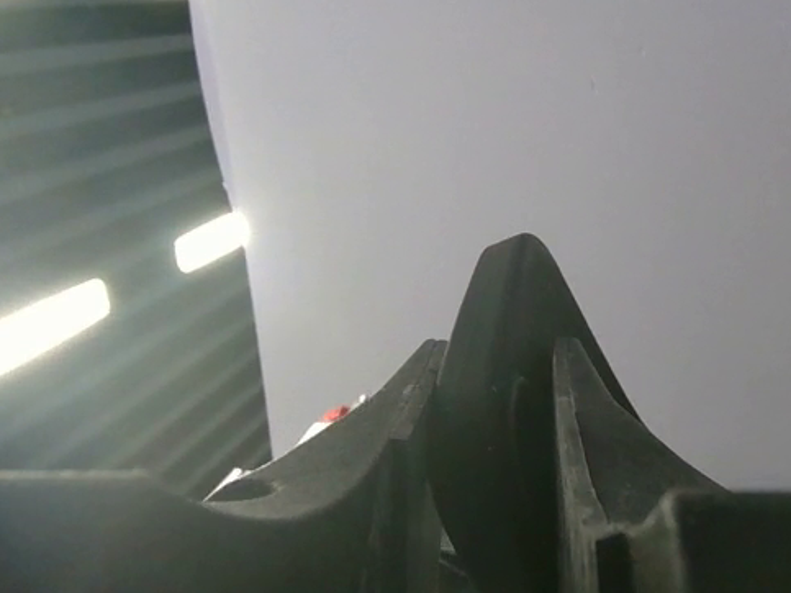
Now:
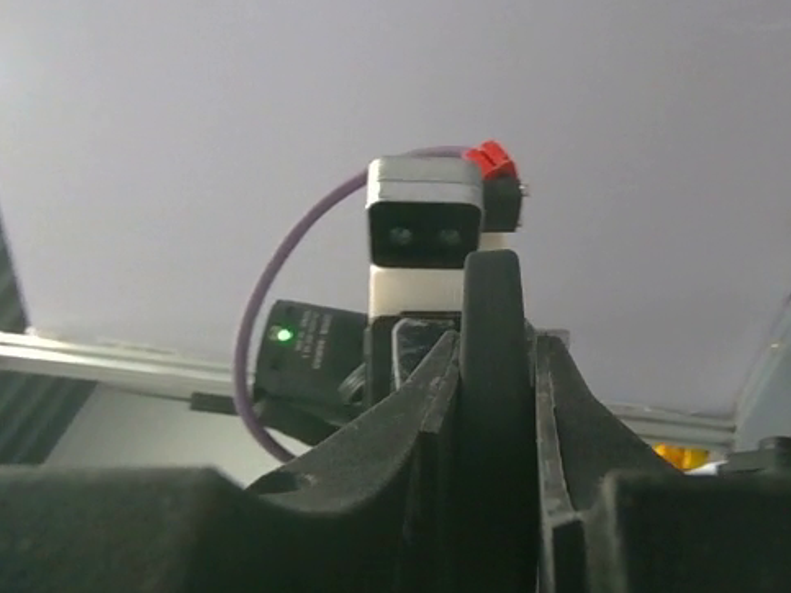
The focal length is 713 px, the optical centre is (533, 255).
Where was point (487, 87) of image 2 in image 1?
[663, 250]
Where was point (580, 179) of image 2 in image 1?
[763, 338]
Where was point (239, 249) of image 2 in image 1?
hidden
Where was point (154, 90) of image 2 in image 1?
[382, 263]
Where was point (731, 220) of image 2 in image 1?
out of view
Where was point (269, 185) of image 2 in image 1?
hidden
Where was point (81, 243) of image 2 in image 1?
[318, 394]
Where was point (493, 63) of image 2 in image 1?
[668, 227]
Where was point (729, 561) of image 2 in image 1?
on the gripper
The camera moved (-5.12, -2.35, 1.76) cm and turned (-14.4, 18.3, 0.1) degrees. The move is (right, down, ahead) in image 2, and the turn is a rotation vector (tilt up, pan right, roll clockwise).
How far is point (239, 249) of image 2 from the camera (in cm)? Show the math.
Same point in image 1: hidden, so can't triangulate
Depth ≈ 76.8 cm
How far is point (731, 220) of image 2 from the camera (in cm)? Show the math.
Same point in image 1: out of view, so can't triangulate
Depth ≈ 73.7 cm
